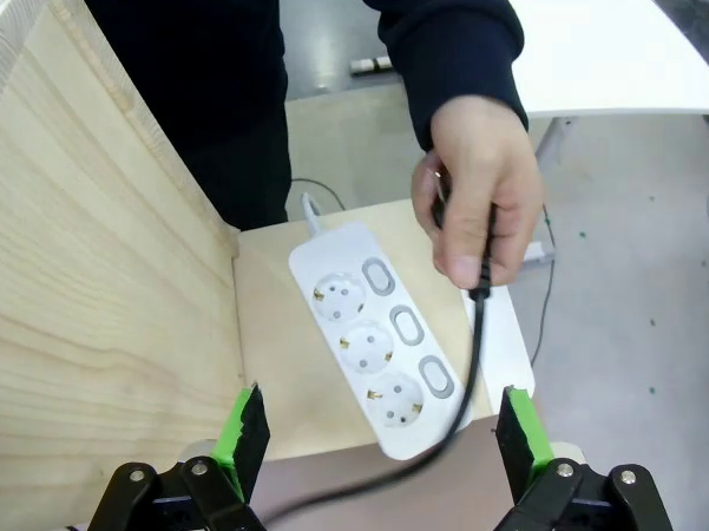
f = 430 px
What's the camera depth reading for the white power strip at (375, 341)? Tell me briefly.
Roughly 29.5cm from the viewpoint.
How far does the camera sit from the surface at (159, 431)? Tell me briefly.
It's about 16.9cm away.
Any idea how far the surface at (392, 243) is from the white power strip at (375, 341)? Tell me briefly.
About 10.2cm.
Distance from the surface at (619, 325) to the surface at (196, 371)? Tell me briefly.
I get 145.5cm.
